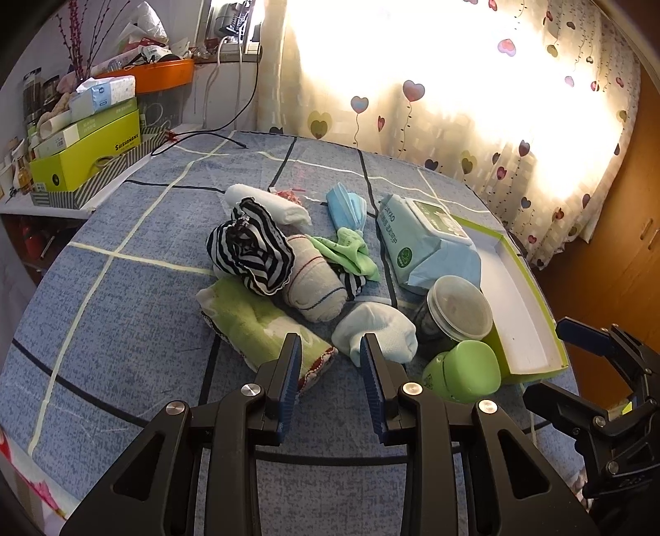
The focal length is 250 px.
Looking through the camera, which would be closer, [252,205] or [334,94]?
[252,205]

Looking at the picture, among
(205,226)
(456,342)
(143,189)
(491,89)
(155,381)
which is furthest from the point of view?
(491,89)

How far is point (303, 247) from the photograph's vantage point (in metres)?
0.224

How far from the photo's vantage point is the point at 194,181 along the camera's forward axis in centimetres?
34.3

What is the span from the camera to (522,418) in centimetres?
18.4

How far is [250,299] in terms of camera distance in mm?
192

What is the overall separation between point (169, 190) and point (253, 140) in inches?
10.47

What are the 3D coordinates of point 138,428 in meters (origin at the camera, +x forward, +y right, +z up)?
(0.123, -0.141, -0.112)

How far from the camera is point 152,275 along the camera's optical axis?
0.216 metres

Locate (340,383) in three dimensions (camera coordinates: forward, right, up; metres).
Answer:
(0.193, 0.010, -0.086)

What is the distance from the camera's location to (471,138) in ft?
1.960

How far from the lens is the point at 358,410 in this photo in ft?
0.590

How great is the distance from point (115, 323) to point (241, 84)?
69.0 cm

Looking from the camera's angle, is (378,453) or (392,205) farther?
(392,205)

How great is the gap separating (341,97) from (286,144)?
191 millimetres

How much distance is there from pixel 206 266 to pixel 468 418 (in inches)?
9.94

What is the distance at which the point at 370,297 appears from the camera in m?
0.259

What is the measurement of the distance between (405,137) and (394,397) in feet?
2.465

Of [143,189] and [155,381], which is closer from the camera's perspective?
[155,381]

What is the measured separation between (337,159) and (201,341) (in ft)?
1.517

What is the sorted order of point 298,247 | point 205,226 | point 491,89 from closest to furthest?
point 298,247 → point 205,226 → point 491,89

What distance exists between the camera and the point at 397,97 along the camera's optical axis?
0.559 metres

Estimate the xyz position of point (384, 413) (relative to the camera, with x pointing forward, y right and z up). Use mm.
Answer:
(71, 18, -43)
